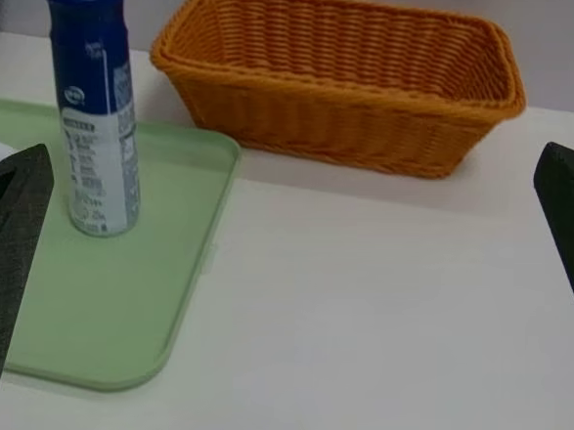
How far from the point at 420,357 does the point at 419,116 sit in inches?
7.10

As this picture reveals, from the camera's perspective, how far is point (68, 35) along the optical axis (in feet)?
1.125

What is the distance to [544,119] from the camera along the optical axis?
65.1 centimetres

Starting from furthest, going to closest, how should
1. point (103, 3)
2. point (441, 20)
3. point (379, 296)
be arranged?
point (441, 20)
point (379, 296)
point (103, 3)

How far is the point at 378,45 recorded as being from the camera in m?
0.622

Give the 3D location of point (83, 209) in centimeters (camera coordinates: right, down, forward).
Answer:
(-13.9, -0.4, 42.3)

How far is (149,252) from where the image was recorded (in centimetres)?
43.9

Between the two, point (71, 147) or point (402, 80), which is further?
point (402, 80)

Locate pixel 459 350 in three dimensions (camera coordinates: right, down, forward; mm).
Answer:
(104, 83, 402)

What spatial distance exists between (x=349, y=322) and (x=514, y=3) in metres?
0.380

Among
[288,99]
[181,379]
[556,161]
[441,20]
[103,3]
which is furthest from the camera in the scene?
[441,20]

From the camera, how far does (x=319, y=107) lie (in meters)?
0.491

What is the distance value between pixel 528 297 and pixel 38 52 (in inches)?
21.27

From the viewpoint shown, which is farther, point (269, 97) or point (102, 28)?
point (269, 97)

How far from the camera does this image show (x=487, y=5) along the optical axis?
2.025 feet

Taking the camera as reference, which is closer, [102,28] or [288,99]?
[102,28]

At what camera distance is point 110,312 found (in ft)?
1.286

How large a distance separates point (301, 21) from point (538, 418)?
1.363 feet

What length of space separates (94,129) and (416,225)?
0.830 ft

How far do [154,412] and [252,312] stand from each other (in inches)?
3.70

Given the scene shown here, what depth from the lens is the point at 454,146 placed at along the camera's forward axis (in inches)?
19.82

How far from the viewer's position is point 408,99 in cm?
46.6

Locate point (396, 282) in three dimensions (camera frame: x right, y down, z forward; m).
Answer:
(0.074, 0.046, 0.443)
